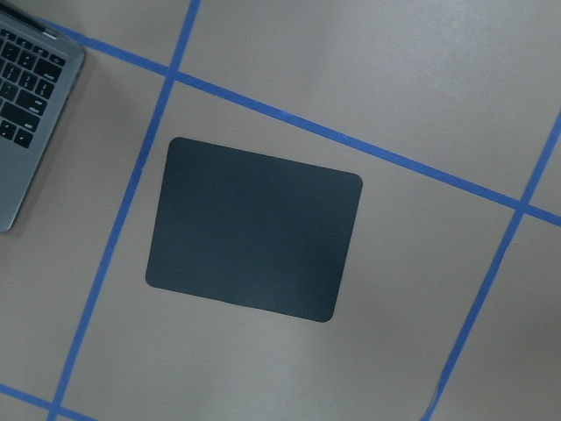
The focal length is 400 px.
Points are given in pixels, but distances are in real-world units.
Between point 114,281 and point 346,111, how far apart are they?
0.31 metres

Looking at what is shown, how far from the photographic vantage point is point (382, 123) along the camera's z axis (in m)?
0.42

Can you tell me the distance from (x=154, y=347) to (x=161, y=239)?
0.407ft

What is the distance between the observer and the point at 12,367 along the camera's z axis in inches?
18.08

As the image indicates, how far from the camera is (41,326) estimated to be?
0.45m

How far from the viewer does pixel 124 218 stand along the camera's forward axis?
1.438 feet

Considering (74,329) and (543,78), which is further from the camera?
(74,329)

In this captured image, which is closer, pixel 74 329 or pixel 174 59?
pixel 174 59

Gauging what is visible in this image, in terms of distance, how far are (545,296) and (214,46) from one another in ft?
1.45

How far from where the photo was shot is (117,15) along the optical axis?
0.42 metres

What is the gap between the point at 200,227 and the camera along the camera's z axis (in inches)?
17.20

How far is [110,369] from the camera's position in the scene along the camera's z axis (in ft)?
1.50

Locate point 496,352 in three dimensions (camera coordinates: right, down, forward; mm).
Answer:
(237, 157, 443)

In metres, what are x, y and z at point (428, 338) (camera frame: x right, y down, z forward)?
(0.162, 0.142, 0.443)

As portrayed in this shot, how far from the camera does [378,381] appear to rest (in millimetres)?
450

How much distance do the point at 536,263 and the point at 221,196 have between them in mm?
345

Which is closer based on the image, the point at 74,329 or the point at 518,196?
the point at 518,196

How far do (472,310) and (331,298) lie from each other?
153 millimetres

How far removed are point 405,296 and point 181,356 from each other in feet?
0.84

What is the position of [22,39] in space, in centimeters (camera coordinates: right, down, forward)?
(-26.5, -17.3, 41.2)

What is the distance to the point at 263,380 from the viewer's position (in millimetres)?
453
